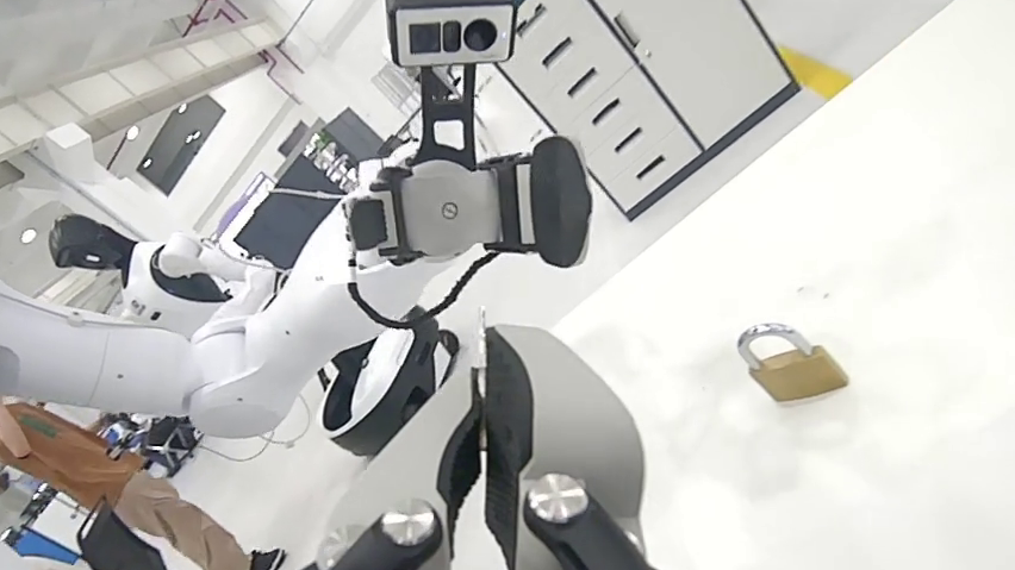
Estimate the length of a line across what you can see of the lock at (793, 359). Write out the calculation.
Real size ≈ 4.0 cm
Endpoints: (763, 390), (810, 343)
Size in pixels = √((810 − 763)² + (390 − 343)²) = 66 px
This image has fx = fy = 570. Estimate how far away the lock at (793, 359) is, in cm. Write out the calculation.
Depth = focal length × real size / size in pixels = 570 × 4.0 / 66 = 34.5 cm
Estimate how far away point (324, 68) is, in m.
5.863
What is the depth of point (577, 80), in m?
1.945
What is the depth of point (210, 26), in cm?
558.9
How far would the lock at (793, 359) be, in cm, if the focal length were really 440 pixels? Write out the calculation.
Depth = focal length × real size / size in pixels = 440 × 4.0 / 66 = 26.7 cm
